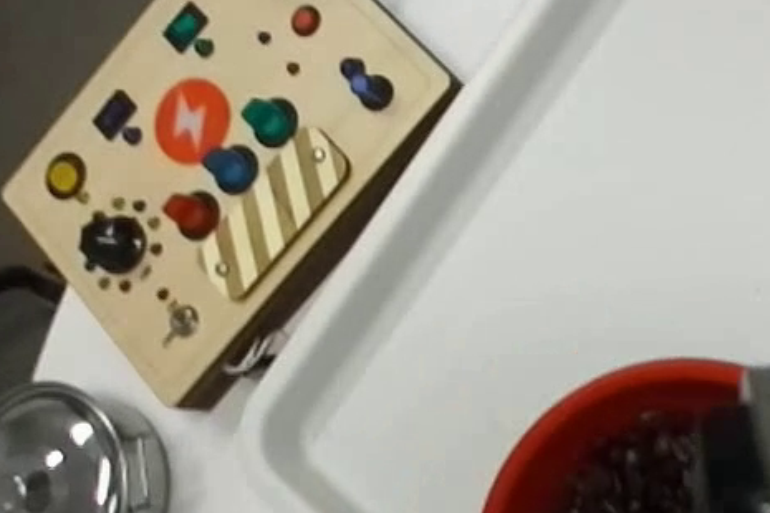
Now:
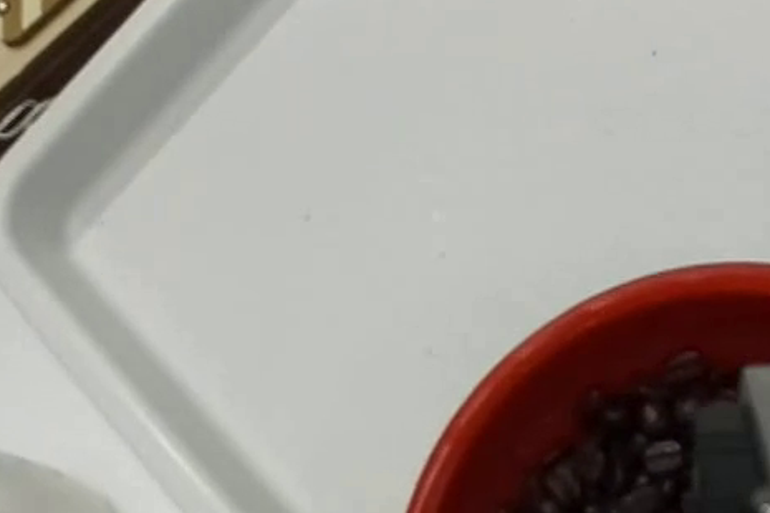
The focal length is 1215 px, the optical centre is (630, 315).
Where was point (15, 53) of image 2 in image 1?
[241, 307]
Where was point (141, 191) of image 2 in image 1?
[355, 403]
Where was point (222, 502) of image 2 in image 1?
out of view
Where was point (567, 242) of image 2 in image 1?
hidden
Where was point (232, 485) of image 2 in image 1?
out of view
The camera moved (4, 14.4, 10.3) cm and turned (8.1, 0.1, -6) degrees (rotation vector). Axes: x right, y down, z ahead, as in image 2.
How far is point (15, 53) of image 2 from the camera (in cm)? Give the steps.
Same point in image 1: (241, 307)
Lens distortion: small
Corrected for the turn = (241, 307) rotated by (-8.1, -0.1, 6) degrees = (230, 438)
Shift in y = 438 - 53 = 385 px
Pixels from centre = 438 - 315 = 123 px
Depth = (focal length * move down - pixels from centre * move ahead) / shift = (1215 * 14.4 - 123 * 10.3) / 385 = (17496 - 1266.9) / 385 = 16229.1 / 385 = 42.2 cm
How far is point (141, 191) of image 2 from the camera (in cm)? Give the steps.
Same point in image 1: (355, 403)
Lens distortion: small
Corrected for the turn = (355, 403) rotated by (-8.1, -0.1, 6) degrees = (331, 548)
Shift in y = 548 - 191 = 357 px
Pixels from centre = 548 - 315 = 233 px
Depth = (focal length * move down - pixels from centre * move ahead) / shift = (1215 * 14.4 - 233 * 10.3) / 357 = (17496 - 2399.9) / 357 = 15096.1 / 357 = 42.3 cm
